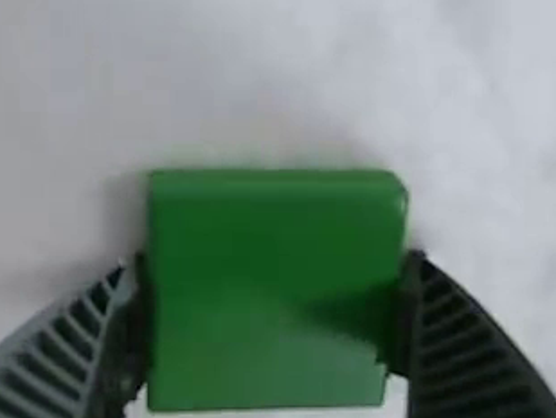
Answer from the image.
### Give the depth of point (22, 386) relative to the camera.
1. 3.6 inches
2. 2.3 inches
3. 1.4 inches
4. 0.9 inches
1. 3.6 inches

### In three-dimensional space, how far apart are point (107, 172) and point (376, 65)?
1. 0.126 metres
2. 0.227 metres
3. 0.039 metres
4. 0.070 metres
3. 0.039 metres

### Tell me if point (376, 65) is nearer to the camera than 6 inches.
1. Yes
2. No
1. Yes

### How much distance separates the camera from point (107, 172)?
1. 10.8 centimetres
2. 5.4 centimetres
1. 10.8 centimetres

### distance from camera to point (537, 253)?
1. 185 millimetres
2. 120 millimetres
2. 120 millimetres

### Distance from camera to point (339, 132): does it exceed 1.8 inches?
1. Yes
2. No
1. Yes

